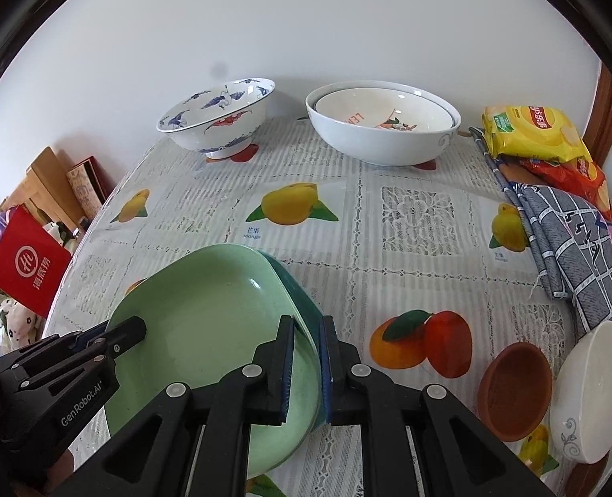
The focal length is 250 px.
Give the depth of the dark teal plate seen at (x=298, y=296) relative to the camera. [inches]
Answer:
4.8 in from the camera.
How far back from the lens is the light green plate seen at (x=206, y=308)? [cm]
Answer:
Looks like 15.1 cm.
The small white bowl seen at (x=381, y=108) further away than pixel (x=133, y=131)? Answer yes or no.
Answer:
no
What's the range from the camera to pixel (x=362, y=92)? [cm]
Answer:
That's 30.8 cm.
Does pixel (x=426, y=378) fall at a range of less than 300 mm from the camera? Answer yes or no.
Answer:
yes
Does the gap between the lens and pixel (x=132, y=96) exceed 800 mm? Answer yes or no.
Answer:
no
